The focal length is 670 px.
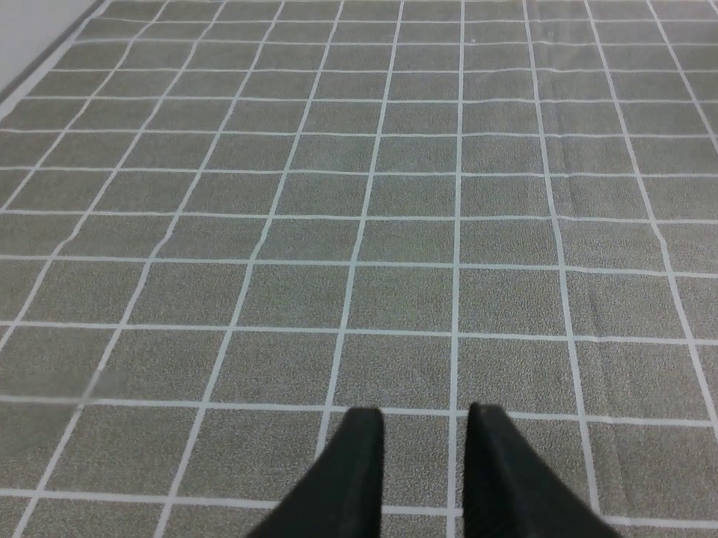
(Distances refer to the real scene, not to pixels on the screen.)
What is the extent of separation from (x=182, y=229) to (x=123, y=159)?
0.081m

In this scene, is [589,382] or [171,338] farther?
[171,338]

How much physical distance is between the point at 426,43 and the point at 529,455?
17.22 inches

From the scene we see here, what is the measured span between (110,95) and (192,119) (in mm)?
72

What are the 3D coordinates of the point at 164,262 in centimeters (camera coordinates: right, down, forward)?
(-9.2, -0.3, 32.8)

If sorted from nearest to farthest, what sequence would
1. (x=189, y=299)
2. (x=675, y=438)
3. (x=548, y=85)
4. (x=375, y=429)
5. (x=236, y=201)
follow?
1. (x=375, y=429)
2. (x=675, y=438)
3. (x=189, y=299)
4. (x=236, y=201)
5. (x=548, y=85)

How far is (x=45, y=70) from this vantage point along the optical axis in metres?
0.493

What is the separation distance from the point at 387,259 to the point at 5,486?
176 mm

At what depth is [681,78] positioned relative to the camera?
42.7 centimetres

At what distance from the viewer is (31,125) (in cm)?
43.5

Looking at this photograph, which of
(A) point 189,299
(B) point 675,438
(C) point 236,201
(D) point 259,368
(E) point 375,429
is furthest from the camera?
(C) point 236,201

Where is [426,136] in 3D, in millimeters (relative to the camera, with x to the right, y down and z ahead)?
(40, -78, 397)

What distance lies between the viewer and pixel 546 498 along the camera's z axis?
0.083 metres

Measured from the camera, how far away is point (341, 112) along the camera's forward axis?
1.393 feet

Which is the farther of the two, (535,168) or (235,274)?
(535,168)

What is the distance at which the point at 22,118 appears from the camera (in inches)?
17.42

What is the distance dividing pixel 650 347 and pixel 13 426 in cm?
24.9

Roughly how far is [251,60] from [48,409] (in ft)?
0.985

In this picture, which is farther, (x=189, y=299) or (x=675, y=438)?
(x=189, y=299)

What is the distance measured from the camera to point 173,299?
309mm

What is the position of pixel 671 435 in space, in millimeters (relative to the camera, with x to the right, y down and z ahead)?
(112, 60, 238)

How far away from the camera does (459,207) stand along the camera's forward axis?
34.5 cm

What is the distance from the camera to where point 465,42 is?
48.7 centimetres
